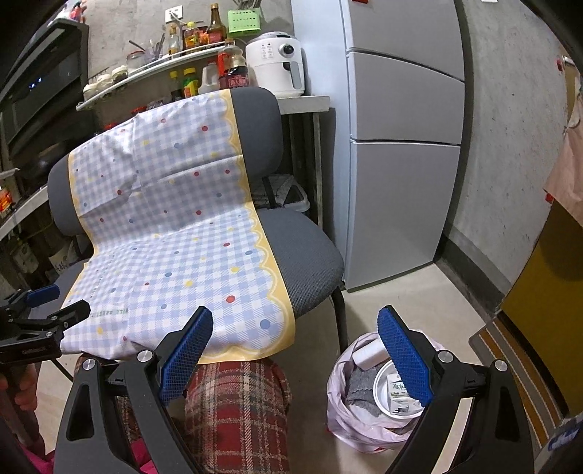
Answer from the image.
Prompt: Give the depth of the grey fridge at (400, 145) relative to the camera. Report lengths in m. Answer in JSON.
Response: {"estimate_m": 0.577}

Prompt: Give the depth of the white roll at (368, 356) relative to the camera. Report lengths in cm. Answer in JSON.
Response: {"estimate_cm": 40.9}

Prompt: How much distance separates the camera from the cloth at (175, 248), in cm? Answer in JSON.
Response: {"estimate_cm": 48.0}

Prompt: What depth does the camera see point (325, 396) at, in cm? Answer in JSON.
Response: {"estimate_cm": 57.9}

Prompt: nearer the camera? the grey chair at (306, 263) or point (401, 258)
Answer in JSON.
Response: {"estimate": "grey chair at (306, 263)"}

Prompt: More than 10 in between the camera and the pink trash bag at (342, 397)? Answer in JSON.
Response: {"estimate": true}

